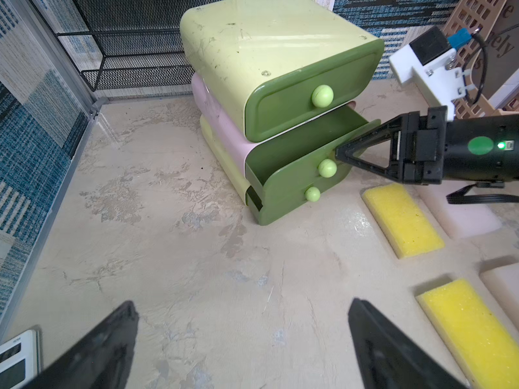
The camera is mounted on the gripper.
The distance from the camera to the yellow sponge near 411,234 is 33.9 cm.
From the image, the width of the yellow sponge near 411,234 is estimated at 7.3 cm.
